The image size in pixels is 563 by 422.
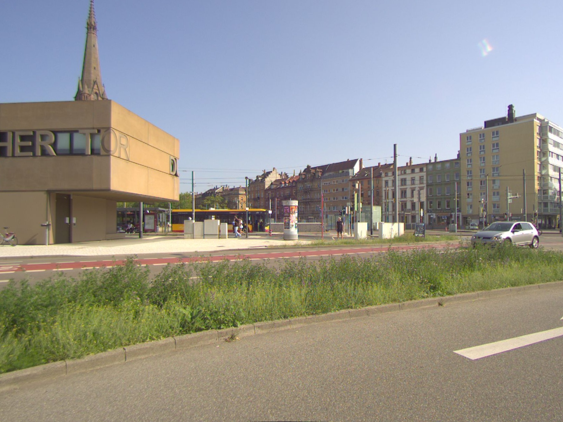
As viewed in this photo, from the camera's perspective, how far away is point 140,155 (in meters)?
22.0

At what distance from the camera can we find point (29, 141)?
19306 millimetres

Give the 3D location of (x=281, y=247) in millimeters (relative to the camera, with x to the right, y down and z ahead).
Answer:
(15, 1835, 17940)

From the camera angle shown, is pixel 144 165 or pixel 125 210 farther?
pixel 125 210

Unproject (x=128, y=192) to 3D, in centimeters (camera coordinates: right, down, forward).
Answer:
(-924, -107, 2117)

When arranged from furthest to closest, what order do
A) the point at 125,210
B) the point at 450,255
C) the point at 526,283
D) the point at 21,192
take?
the point at 125,210
the point at 21,192
the point at 450,255
the point at 526,283

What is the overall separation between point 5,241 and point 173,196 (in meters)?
10.8

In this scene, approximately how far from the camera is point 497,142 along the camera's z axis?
258 feet

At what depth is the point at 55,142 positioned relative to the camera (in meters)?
19.3

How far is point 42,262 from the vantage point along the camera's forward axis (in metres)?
11.3

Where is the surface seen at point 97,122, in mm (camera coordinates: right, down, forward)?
(-9829, -4563, 18765)

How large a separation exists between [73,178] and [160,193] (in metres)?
6.65

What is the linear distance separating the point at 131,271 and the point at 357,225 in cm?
1797

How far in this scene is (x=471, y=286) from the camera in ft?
22.0

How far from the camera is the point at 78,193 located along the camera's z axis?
21.5m

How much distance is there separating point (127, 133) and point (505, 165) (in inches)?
3240

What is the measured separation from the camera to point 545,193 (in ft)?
246

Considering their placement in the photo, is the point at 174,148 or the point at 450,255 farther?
the point at 174,148

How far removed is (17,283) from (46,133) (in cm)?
1403

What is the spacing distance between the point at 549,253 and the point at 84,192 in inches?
914

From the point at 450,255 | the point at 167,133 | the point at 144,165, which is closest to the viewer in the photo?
the point at 450,255

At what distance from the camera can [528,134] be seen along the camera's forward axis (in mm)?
73607

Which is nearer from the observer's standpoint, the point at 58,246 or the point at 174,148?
the point at 58,246
